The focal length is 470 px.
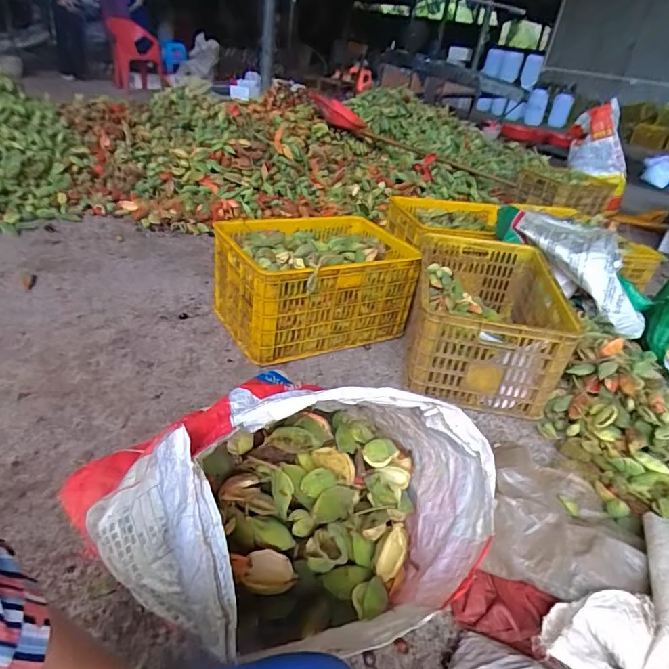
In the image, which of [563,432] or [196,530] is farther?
[563,432]

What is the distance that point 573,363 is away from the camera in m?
1.395

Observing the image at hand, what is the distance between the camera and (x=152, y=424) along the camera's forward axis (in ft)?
3.885

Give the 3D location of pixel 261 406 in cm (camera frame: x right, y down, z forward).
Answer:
(-9.5, 9.4, 61.2)

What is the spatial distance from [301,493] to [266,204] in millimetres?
2133

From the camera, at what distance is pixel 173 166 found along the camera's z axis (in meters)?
2.675

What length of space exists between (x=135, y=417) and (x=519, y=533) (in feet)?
3.043

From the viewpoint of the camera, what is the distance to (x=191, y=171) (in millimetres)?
2649

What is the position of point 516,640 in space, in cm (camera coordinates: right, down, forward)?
(32.1, 53.7, 82.8)

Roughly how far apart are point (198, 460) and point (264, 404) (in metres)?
0.106

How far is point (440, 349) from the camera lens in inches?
52.16

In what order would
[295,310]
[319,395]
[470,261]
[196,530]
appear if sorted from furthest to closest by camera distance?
[470,261] → [295,310] → [319,395] → [196,530]

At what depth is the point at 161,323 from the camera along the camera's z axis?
1.598m

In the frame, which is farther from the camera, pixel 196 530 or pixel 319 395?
pixel 319 395

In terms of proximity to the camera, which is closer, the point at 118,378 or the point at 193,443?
the point at 193,443

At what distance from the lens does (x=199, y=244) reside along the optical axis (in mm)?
2276

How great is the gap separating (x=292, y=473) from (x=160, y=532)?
0.221 m

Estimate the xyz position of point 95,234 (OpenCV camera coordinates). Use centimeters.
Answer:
(-112.3, -47.0, 221.6)

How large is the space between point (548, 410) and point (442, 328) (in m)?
0.437

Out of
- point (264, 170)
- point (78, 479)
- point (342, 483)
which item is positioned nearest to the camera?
point (342, 483)

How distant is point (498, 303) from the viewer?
6.101ft

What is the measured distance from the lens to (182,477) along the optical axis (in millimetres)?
562

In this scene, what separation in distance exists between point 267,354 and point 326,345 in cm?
20.9
